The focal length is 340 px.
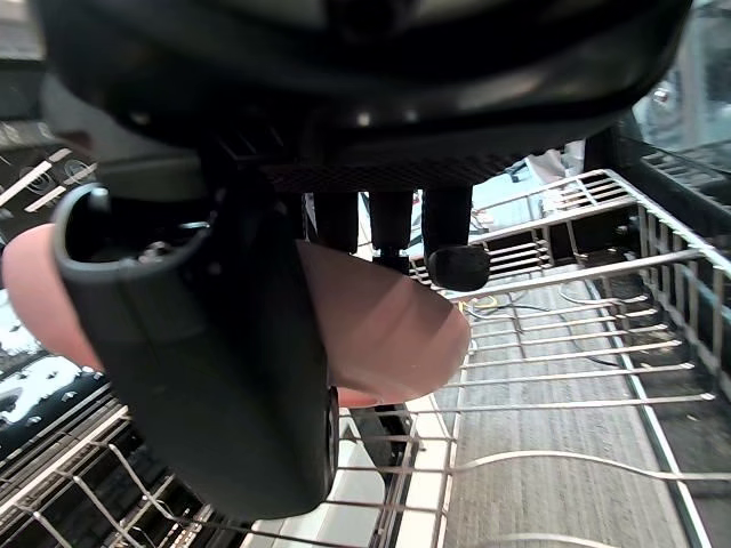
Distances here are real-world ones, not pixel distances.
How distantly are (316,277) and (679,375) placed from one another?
18.9 centimetres

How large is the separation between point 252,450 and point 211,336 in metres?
0.025

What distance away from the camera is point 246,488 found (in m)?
0.065

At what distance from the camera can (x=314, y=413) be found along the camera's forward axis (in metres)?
0.070

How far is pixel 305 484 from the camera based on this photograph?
0.226ft

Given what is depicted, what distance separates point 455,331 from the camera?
103 mm

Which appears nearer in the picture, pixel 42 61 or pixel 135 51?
pixel 135 51

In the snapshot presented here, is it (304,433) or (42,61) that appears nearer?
(304,433)

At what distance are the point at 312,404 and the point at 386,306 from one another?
0.032 meters

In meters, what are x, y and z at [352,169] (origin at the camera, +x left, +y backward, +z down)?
(0.004, -0.071, -0.023)

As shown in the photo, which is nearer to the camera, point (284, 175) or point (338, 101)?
point (338, 101)

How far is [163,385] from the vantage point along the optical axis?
0.051 meters

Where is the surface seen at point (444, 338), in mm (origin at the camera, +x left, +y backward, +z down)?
(-22, -102, 18)

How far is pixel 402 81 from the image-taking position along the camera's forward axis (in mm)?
47

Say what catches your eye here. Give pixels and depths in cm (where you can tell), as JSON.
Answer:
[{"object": "pink cup", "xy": [388, 332], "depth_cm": 9.2}, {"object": "rack wires", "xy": [548, 341]}]

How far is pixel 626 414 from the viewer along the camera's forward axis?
18.9cm

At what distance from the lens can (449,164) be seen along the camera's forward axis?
0.230ft
